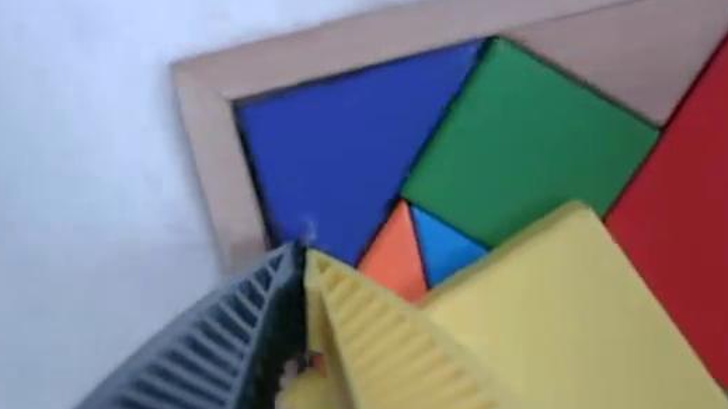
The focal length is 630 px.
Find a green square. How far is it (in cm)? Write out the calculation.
Location: (530, 139)
Endpoints: (481, 244), (577, 82)
Size in the image = sqrt((577 - 481)^2 + (244 - 82)^2) = 188 px
Actual size ≈ 3.5 cm
Depth = focal length * actual size / size in the image = 630 * 3.5 / 188 = 11.7 cm
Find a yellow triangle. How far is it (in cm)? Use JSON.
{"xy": [609, 336], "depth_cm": 11.2}
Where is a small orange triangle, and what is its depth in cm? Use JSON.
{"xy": [385, 254], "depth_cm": 12.2}
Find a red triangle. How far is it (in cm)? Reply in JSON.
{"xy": [720, 182], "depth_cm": 11.7}
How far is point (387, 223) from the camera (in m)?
0.12
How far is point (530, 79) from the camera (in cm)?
11.6
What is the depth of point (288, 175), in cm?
12.2
